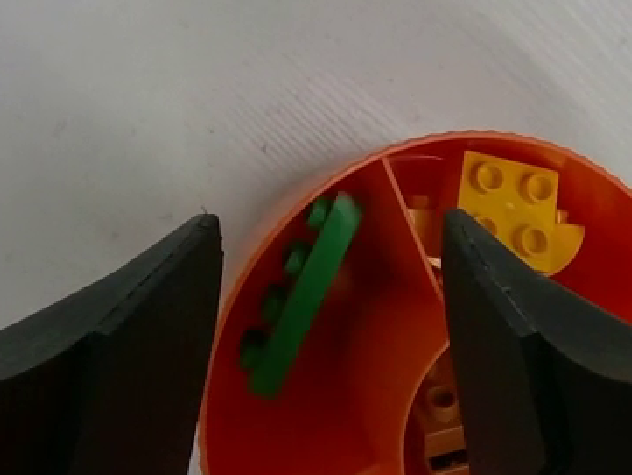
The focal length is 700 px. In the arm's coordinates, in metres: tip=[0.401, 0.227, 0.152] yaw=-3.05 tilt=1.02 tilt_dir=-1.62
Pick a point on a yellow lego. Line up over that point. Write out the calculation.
Yellow lego: at (510, 195)
Spot straight below the gripper: (307, 227)
Offset right in the picture ≈ 0.062 m
Offset up in the picture ≈ 0.009 m
Picture right, in the arm's axes = (cos(yaw), sin(yaw)) = (cos(-3.05), sin(-3.05)) = (-0.996, -0.091)
Picture up, in the arm's axes = (-sin(yaw), cos(yaw)) = (0.091, -0.996)
Move = offset right × picture right + offset up × picture up = 0.062 × (-0.996, -0.091) + 0.009 × (0.091, -0.996) = (-0.061, -0.015) m
New position = tip + move = (0.401, 0.227) + (-0.061, -0.015) = (0.340, 0.212) m
Length of the move = √((-0.061)² + (-0.015)²) = 0.063 m
Lined up before the move (within 0.02 m)? 0.063 ≥ 0.02, so no
